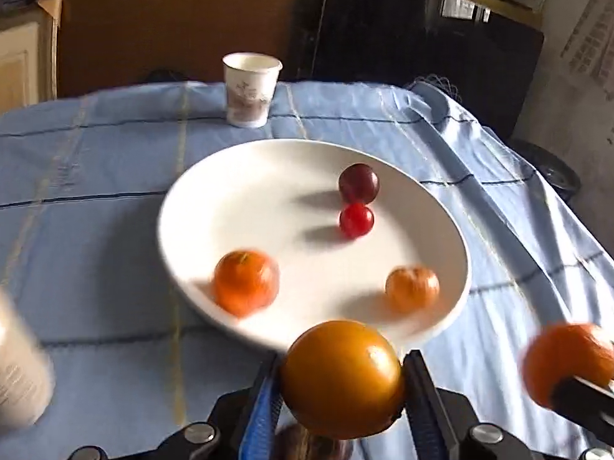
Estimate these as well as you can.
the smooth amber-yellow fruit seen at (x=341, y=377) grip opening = 3.6 centimeters
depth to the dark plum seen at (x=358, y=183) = 35.7 centimeters
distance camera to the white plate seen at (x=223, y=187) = 33.6 centimeters
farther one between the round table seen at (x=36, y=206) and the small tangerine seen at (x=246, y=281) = The round table
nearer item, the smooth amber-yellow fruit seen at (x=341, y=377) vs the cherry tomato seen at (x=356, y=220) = The smooth amber-yellow fruit
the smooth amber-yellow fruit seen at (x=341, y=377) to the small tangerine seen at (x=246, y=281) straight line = 15.2 centimeters
